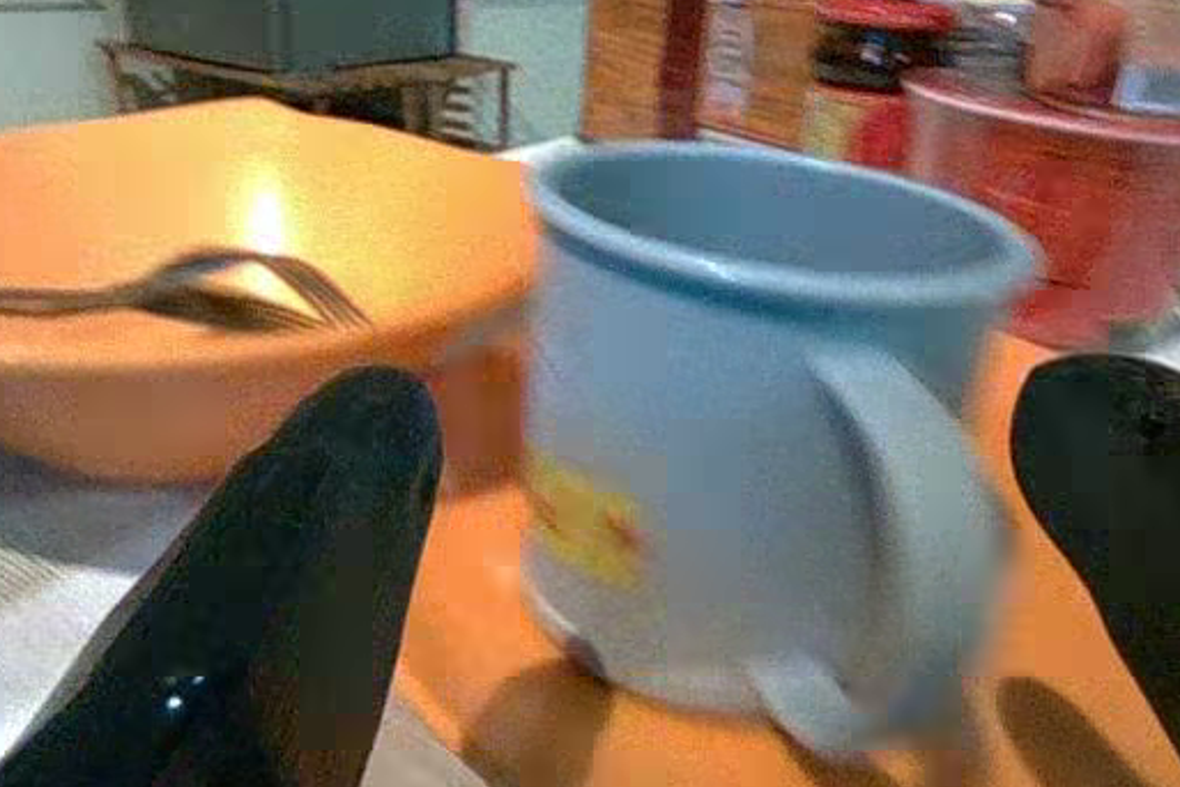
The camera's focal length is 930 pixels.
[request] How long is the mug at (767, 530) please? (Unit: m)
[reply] About 0.103 metres.
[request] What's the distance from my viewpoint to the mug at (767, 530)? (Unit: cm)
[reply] About 13.2 centimetres.
